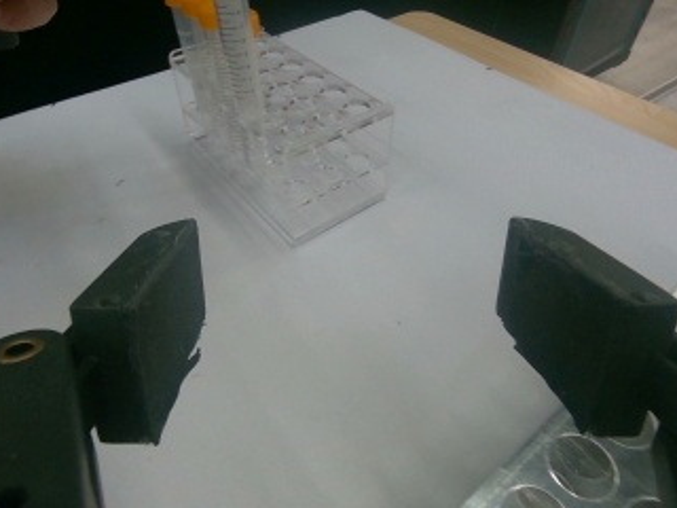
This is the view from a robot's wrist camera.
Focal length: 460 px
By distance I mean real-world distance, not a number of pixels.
the spot at x=47, y=244 to the spot at x=66, y=384 dist ... 28.6 cm.
the spot at x=140, y=161 distance from lens ... 35.8 cm.
dist the spot at x=208, y=193 to the spot at x=111, y=420 ... 27.7 cm.
the spot at x=47, y=244/the spot at x=111, y=420 closer to camera ... The spot at x=111, y=420.
the spot at x=94, y=149 depth ... 36.8 cm.
